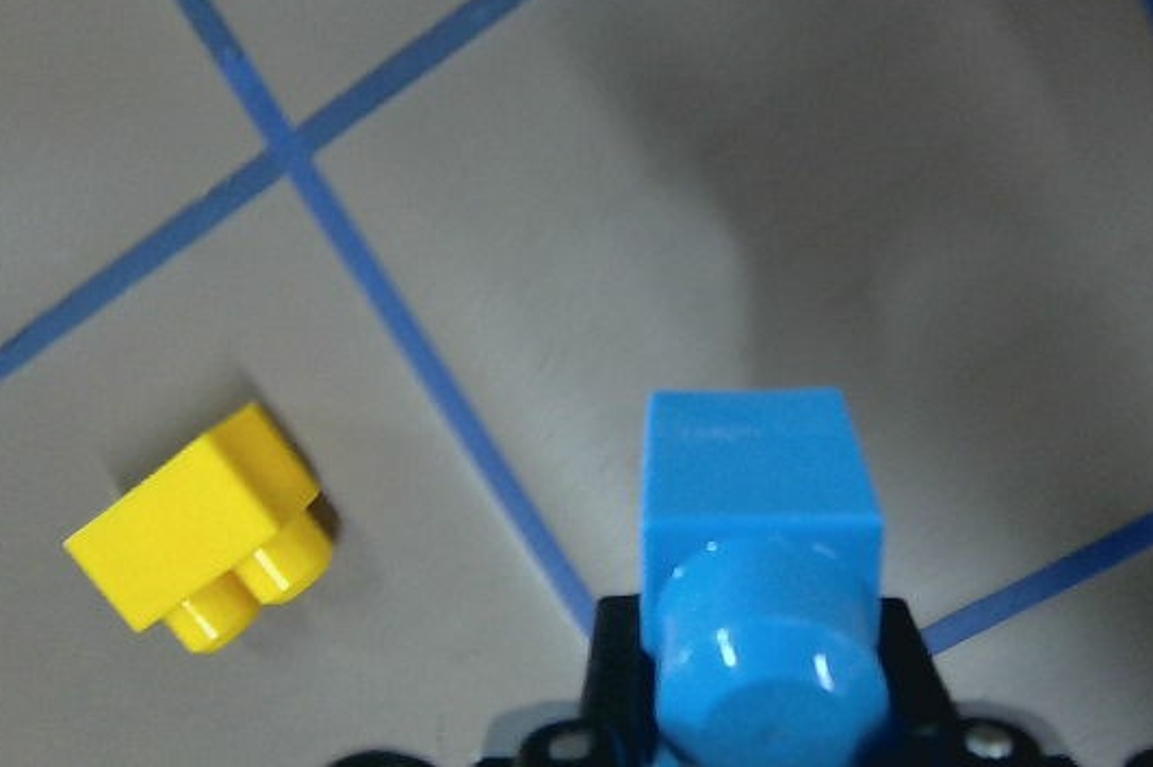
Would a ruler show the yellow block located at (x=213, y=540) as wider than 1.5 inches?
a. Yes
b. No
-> a. Yes
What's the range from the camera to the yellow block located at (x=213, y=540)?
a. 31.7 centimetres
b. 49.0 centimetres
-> a. 31.7 centimetres
